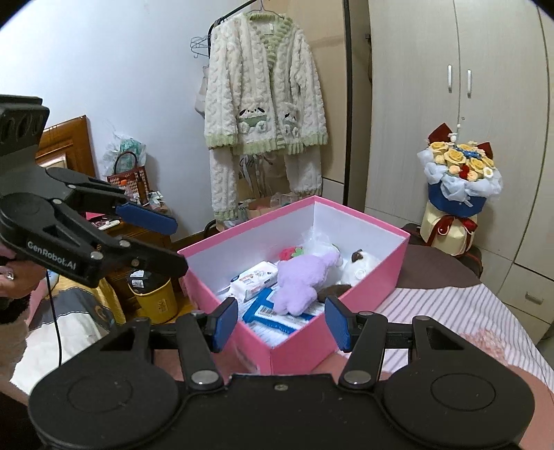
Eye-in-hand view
farther object (the spot at pixel (68,324) | the spot at pixel (72,163)): spot at pixel (72,163)
estimated 3D distance, the spot at pixel (68,324) to the spot at pixel (246,182) (centimeters): 126.1
camera-to-spot at pixel (246,182) distance (centimeters): 157.1
camera-to-spot at pixel (324,56) distance (centimeters): 97.7
the spot at pixel (148,173) / the spot at pixel (72,163) distance (centimeters): 47.7
the spot at pixel (148,173) vs the spot at pixel (441,300) closest: spot at pixel (441,300)
